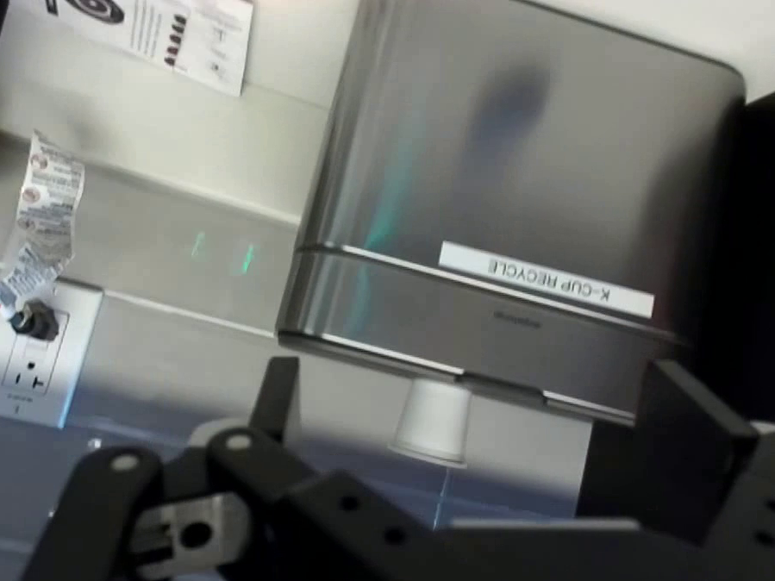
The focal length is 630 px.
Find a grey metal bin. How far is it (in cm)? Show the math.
Pixel: (508, 190)
Edge pixels: (321, 154), (701, 255)
Span in the image = √((701 − 321)² + (255 − 154)²) = 393 px
Actual span ≈ 21.9 cm
Distance from the camera = focal length × actual span / span in the image = 630 × 21.9 / 393 = 35.1 cm
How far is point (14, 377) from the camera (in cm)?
49.3
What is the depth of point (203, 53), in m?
0.49
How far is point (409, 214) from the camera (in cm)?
32.9
